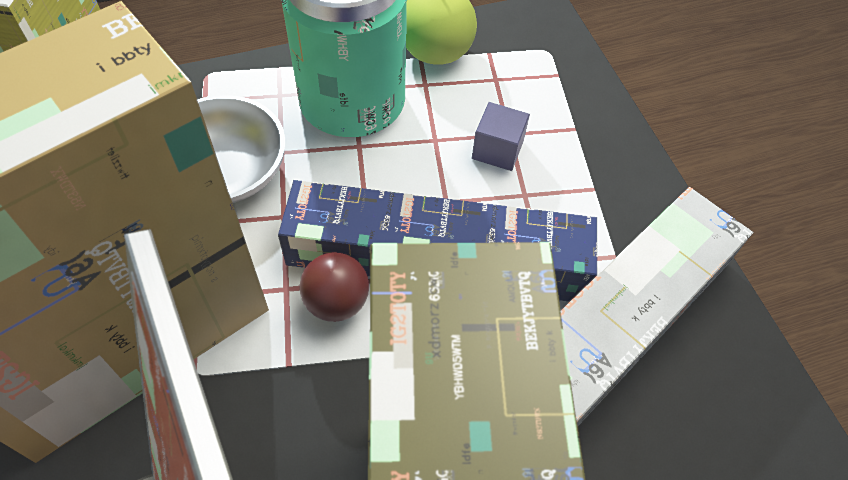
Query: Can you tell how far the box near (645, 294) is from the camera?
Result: About 16.7 inches
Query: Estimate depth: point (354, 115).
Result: About 19.9 inches
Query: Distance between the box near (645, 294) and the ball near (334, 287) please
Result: About 7.3 inches
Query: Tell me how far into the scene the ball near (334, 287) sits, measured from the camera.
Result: About 16.5 inches
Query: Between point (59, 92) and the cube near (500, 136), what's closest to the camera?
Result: Point (59, 92)
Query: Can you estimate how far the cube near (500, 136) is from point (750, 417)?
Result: About 9.4 inches
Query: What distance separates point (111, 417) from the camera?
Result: About 16.4 inches
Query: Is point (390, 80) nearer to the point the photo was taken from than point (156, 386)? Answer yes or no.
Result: No
